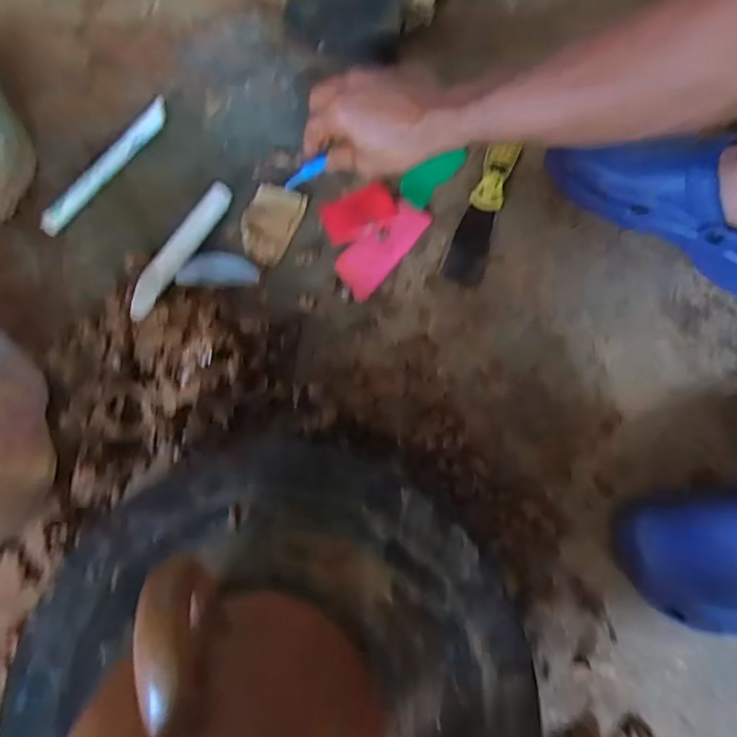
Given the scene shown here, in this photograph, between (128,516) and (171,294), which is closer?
(128,516)

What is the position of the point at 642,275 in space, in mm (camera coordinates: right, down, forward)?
(263, -89, 508)

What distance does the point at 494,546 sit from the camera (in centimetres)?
44.4

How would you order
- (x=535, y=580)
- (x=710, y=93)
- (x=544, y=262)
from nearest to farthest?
(x=710, y=93), (x=535, y=580), (x=544, y=262)

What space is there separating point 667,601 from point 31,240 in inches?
25.63

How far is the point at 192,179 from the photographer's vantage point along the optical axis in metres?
0.580

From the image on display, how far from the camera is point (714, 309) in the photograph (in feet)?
1.626

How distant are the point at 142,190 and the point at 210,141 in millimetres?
93

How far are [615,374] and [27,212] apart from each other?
59.3cm

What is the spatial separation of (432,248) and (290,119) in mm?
224

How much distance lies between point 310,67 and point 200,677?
58.0 centimetres

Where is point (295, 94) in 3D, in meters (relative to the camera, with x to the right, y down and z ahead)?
(-0.080, -0.302, 0.581)

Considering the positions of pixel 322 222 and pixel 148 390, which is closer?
pixel 148 390

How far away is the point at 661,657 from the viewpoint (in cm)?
42.0

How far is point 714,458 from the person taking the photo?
46.2 cm

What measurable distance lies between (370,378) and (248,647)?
0.274 meters

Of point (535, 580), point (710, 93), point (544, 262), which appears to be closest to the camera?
point (710, 93)

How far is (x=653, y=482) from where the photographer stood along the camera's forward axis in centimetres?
46.3

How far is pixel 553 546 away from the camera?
447 millimetres

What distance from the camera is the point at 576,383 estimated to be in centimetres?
48.7

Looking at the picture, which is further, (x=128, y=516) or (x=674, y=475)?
(x=674, y=475)

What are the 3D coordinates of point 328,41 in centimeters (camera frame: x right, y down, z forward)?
(-4.2, -34.4, 55.5)

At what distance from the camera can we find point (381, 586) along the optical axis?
0.357m
